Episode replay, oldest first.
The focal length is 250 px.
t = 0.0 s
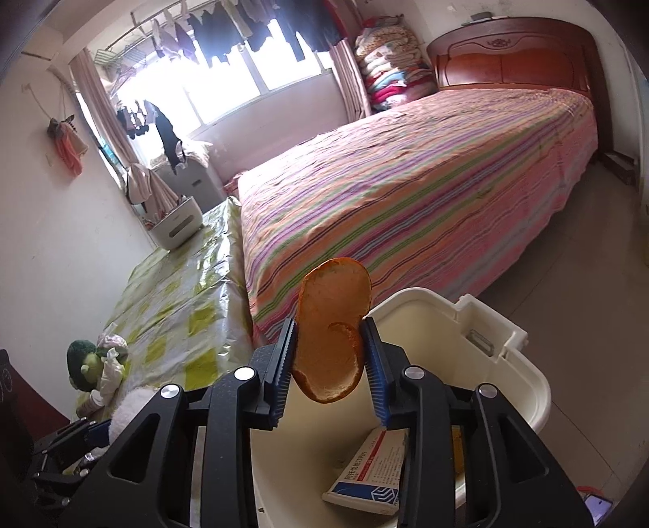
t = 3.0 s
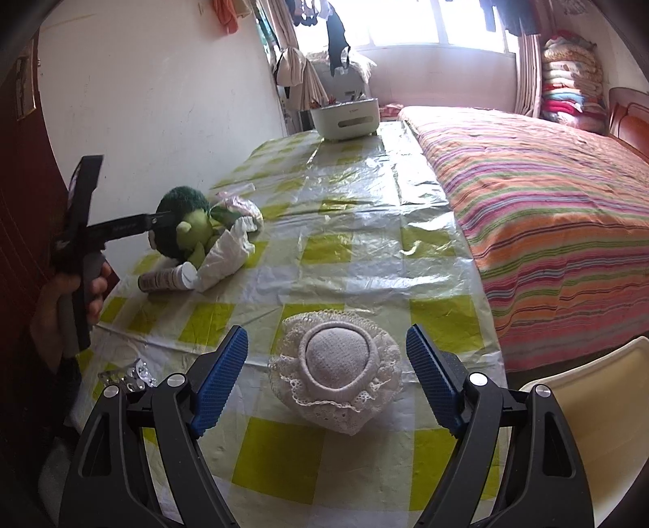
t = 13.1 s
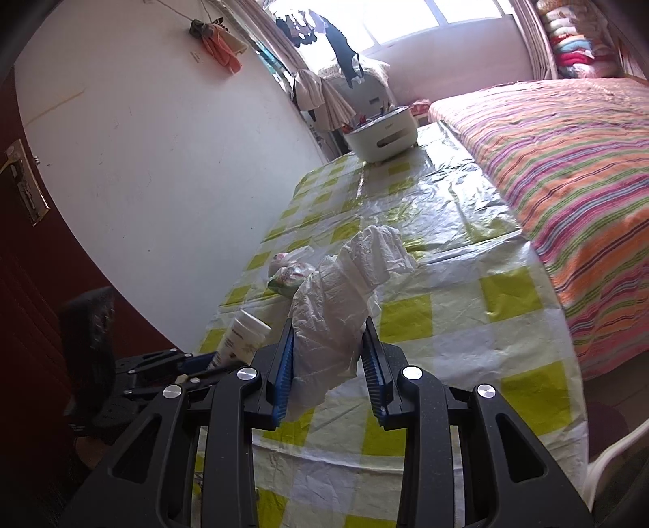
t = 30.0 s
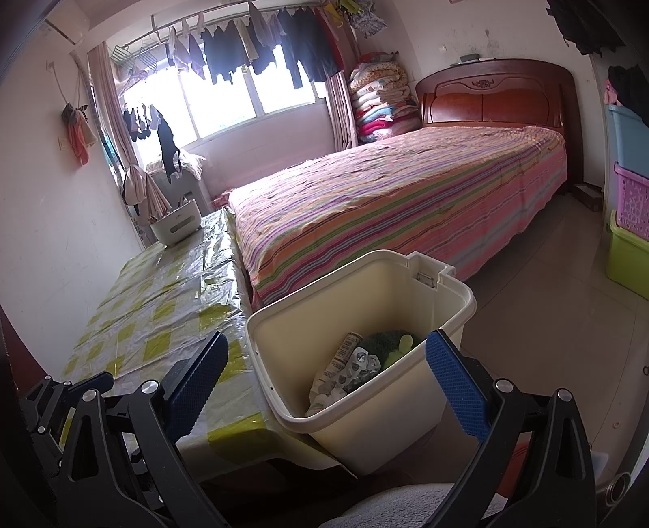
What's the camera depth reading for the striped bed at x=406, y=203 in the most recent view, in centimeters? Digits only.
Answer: 55.5
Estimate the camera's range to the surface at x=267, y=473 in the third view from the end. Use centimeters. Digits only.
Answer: 11.4
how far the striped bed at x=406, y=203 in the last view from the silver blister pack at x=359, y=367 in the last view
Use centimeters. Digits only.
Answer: 43.0
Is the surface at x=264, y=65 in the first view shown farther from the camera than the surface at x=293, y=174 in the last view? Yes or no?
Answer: Yes
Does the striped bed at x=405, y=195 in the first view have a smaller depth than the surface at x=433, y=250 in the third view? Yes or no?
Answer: No
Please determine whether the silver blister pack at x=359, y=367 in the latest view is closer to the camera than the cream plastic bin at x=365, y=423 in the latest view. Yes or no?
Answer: No
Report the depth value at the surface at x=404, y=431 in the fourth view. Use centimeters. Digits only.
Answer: 25.7
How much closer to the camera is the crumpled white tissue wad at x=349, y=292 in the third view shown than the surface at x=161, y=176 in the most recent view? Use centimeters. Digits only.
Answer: 162.8
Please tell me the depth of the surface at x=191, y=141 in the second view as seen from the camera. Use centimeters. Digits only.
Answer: 73.9
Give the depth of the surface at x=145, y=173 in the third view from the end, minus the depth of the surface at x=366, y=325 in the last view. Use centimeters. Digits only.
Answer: 22.7
